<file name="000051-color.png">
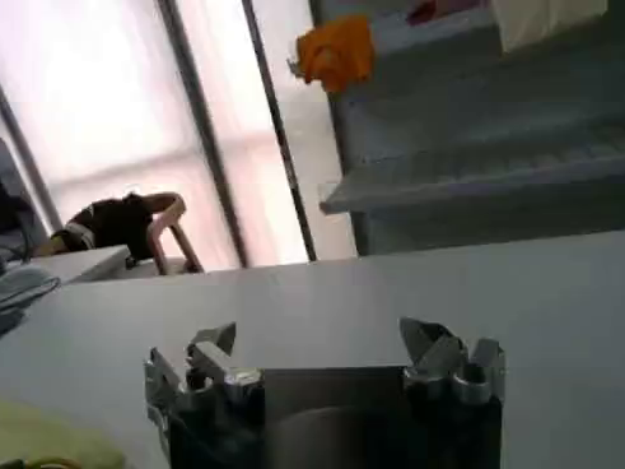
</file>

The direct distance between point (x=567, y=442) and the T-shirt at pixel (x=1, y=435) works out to 1.4ft.
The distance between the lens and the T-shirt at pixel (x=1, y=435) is 1.2ft.
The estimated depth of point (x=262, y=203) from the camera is 6.4ft.
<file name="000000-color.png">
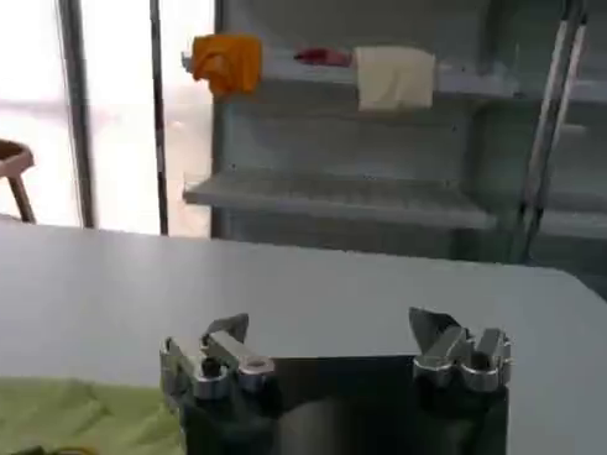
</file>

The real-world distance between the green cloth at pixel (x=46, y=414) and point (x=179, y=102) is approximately 5.3ft.
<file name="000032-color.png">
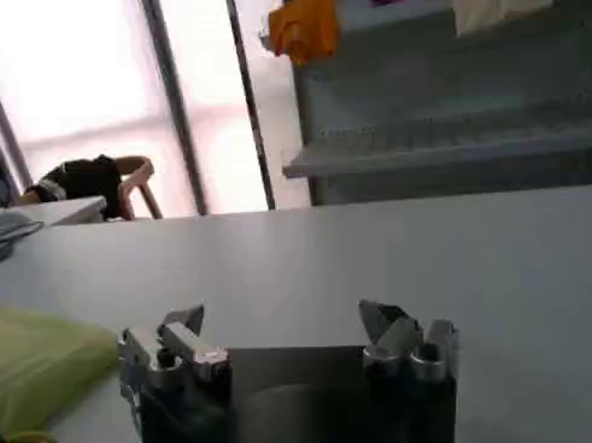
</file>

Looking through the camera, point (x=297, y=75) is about 4.7ft away.
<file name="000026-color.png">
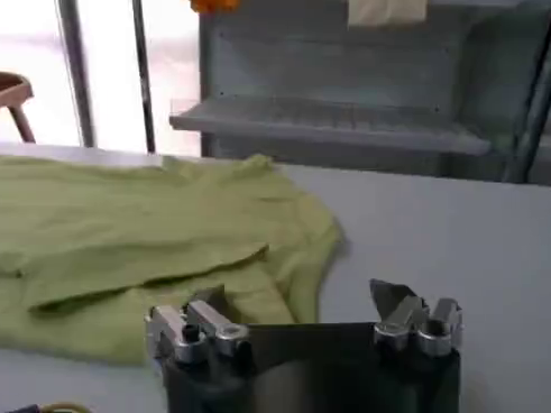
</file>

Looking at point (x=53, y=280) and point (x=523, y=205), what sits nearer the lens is point (x=53, y=280).
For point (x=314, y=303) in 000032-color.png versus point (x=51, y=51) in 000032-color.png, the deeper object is point (x=51, y=51) in 000032-color.png.
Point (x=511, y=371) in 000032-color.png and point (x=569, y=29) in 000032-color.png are 4.3ft apart.
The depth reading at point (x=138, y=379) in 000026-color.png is 0.6ft.
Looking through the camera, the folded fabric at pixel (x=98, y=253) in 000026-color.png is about 1.0ft away.
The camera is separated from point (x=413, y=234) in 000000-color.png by 5.0ft.
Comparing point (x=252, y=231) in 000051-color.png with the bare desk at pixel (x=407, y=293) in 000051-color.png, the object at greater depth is point (x=252, y=231) in 000051-color.png.
